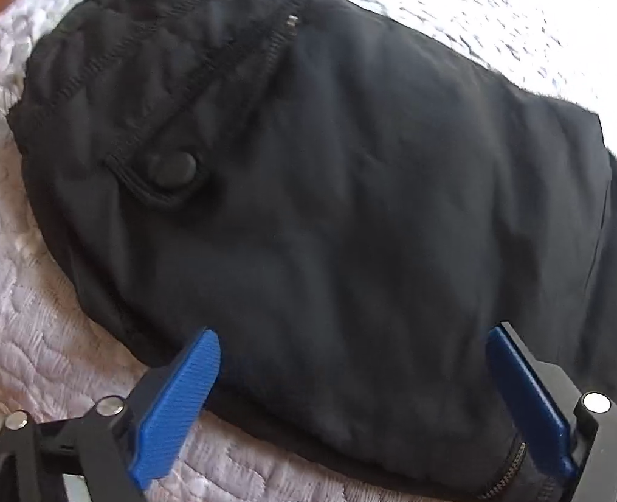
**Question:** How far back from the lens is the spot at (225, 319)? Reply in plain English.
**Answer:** Roughly 0.132 m.

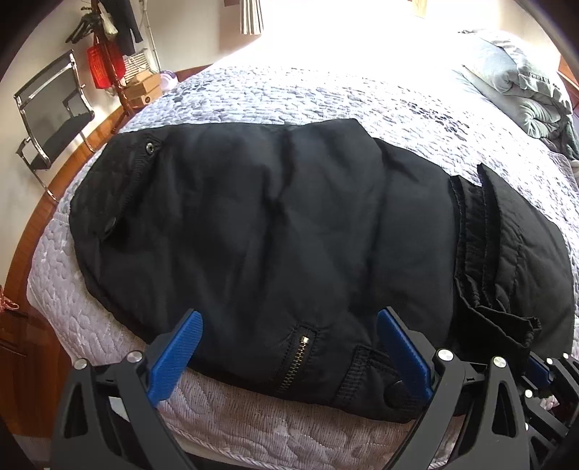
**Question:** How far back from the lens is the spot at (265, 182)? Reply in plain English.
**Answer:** Roughly 0.161 m.

